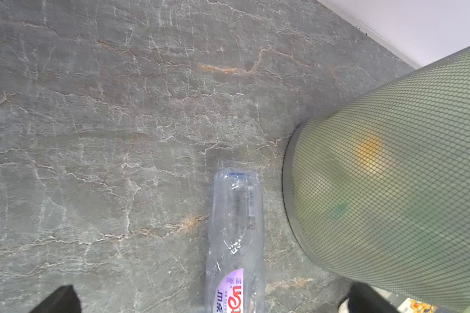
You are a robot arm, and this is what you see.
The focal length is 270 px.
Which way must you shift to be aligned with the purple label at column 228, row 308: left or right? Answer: That's right.
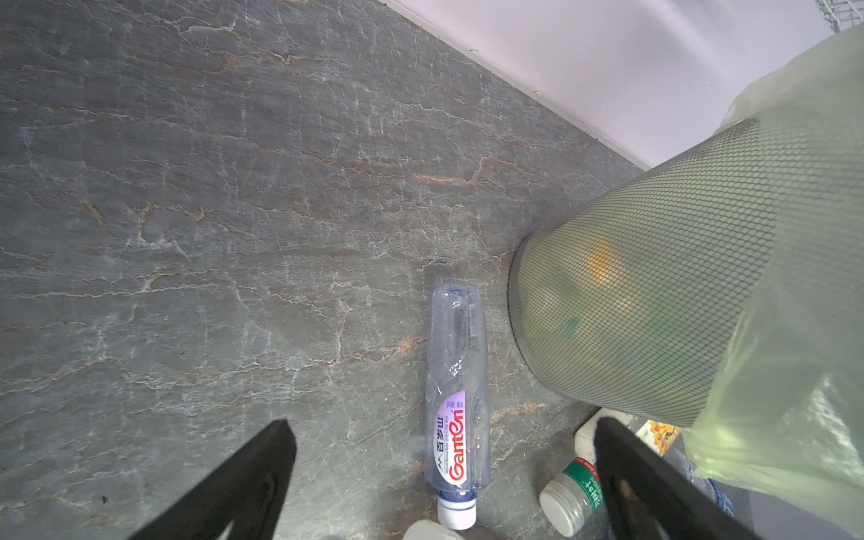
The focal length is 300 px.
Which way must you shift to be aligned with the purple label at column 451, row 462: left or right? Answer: That's right.
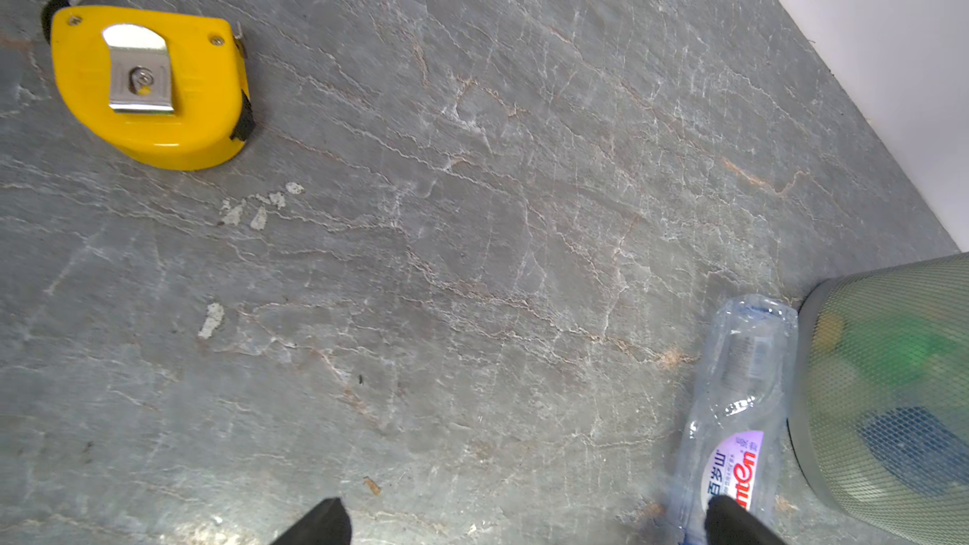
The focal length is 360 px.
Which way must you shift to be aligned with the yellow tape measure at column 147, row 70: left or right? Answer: That's left.
